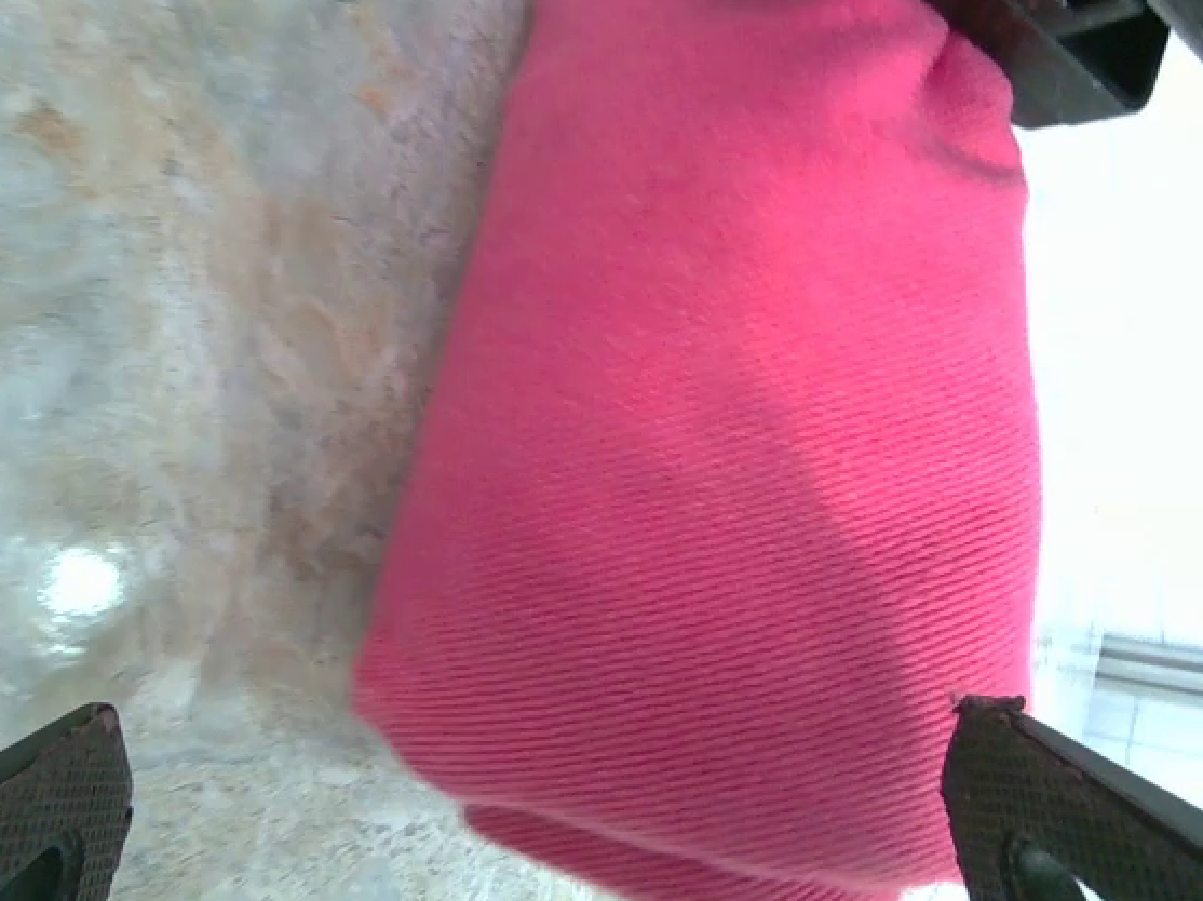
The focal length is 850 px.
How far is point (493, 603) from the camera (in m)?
0.13
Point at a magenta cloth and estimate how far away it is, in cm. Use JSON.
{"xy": [605, 549], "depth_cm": 12.5}
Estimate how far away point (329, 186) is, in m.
0.15
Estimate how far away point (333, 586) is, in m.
0.15
